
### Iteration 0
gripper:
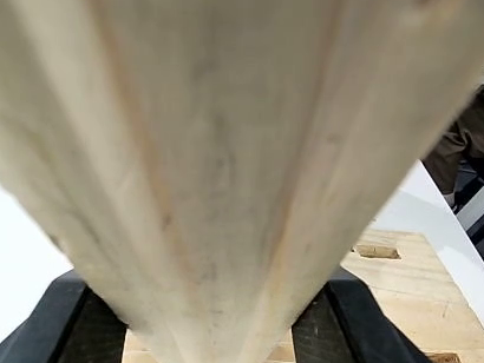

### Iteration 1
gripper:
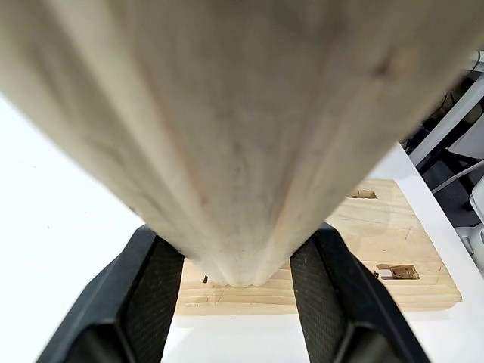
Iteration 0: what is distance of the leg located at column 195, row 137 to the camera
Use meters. 0.057
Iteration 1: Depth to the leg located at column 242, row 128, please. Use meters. 0.058
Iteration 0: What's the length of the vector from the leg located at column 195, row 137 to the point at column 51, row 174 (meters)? 0.027
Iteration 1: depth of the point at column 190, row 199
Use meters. 0.067
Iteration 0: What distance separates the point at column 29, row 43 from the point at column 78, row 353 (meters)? 0.050
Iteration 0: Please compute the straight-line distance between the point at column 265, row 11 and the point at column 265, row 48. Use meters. 0.004
